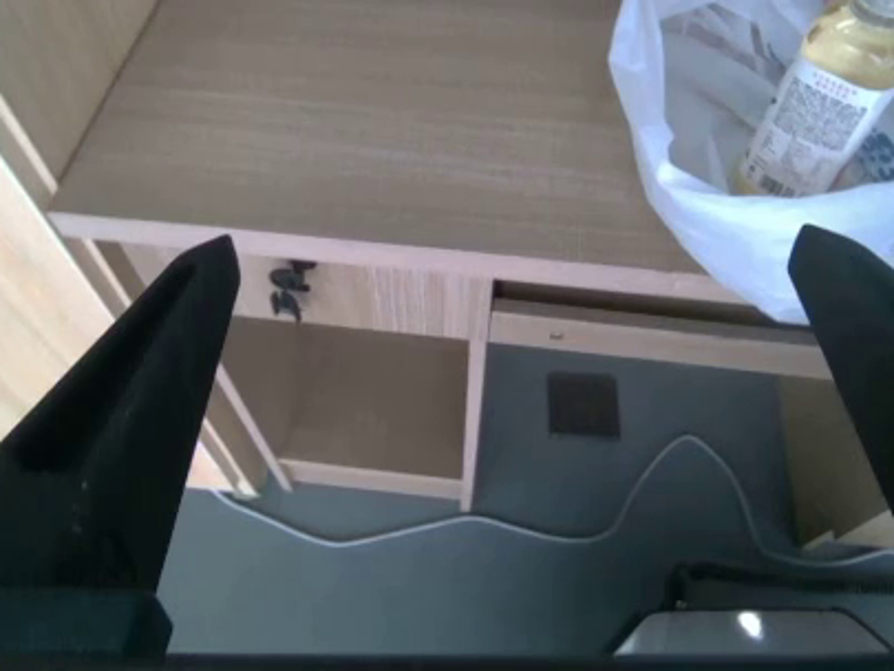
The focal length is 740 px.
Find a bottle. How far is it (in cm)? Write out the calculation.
Pixel: (864, 45)
Opposite edges: (800, 52), (884, 109)
Size in the image = √((884 − 800)² + (109 − 52)²) = 102 px
Actual size ≈ 5.8 cm
Distance from the camera = focal length × actual size / size in the image = 740 × 5.8 / 102 = 42.1 cm
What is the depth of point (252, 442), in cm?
98.5
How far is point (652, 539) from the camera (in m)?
1.074
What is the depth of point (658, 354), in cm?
60.5
